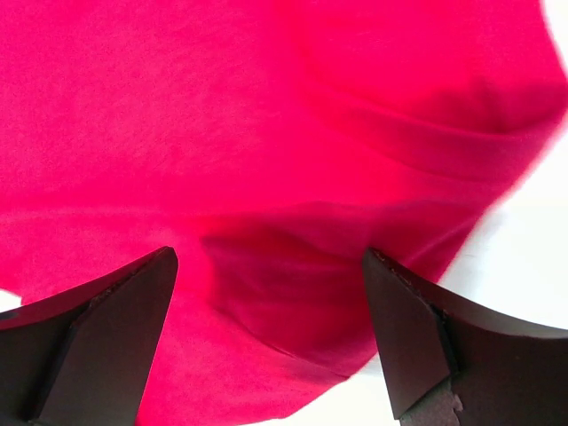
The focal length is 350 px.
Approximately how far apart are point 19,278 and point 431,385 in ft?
0.721

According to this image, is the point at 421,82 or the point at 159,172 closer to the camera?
the point at 421,82

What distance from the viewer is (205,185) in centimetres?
15.1

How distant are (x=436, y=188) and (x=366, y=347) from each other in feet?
0.265

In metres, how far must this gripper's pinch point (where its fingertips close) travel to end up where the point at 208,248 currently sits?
0.031

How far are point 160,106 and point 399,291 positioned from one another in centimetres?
12.0

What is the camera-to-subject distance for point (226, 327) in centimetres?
17.6

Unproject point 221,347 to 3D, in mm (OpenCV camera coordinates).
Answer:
(-33, 68, 181)

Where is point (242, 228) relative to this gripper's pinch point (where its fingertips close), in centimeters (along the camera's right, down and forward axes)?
(-1.2, -1.2, 0.2)

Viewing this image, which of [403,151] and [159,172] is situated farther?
[159,172]

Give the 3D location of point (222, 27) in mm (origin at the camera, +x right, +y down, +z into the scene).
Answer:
(-23, -71, 128)

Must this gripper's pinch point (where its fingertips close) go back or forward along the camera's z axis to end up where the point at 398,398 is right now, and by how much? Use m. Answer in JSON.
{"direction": "back", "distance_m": 0.042}

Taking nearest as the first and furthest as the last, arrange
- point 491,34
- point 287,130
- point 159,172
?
1. point 491,34
2. point 287,130
3. point 159,172

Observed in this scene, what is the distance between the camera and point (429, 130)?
122 millimetres

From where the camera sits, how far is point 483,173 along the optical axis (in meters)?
0.122

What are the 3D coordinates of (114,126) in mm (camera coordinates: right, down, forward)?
(-77, -42, 157)

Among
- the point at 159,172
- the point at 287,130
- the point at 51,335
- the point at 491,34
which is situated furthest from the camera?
the point at 159,172

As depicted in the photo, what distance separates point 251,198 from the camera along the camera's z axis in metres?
0.146

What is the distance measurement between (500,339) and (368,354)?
0.376ft

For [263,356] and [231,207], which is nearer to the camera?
[231,207]

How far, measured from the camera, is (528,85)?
0.361 feet

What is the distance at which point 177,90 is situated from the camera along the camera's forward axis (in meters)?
0.143

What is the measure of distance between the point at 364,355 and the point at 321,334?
22 millimetres

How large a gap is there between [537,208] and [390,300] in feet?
0.208

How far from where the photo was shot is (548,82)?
4.27 inches

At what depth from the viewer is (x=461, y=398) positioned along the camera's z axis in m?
0.070

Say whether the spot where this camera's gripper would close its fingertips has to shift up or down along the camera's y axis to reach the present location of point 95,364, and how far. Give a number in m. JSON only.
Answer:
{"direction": "down", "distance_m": 0.020}
